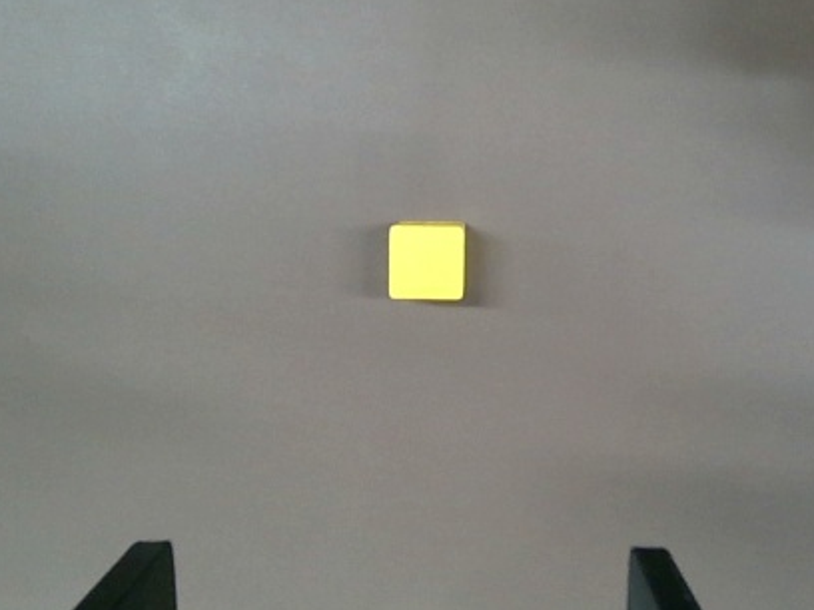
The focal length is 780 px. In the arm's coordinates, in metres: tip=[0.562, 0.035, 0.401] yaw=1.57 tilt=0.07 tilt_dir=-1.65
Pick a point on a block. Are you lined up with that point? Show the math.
Block: at (425, 252)
Where the gripper would land: (476, 307)
Offset right in the picture ≈ -0.031 m
Offset up in the picture ≈ 0.043 m
Picture right, in the arm's axes = (cos(yaw), sin(yaw)) = (cos(1.57), sin(1.57)) = (0.001, 1.000)
Picture up, in the arm's axes = (-sin(yaw), cos(yaw)) = (-1.000, 0.001)
Move = offset right × picture right + offset up × picture up = -0.031 × (0.001, 1.000) + 0.043 × (-1.000, 0.001) = (-0.043, -0.031) m
Target = tip + move = (0.562, 0.035) + (-0.043, -0.031) = (0.519, 0.004) m
Distance to move = √((-0.043)² + (-0.031)²) = 0.053 m
Lined up (within 0.02 m)? 0.053 ≥ 0.02, so no
